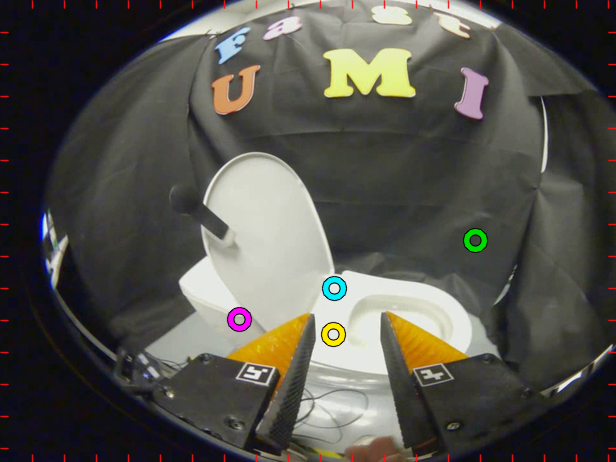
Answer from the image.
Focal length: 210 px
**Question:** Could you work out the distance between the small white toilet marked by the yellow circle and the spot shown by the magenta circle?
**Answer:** 0.216 m

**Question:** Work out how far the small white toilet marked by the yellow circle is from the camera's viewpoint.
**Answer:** 0.412 m

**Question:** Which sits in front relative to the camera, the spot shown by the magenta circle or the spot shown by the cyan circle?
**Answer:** The spot shown by the magenta circle

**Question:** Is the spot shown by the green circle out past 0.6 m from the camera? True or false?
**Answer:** True

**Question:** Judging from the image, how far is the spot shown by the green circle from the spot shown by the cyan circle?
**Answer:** 0.819 m

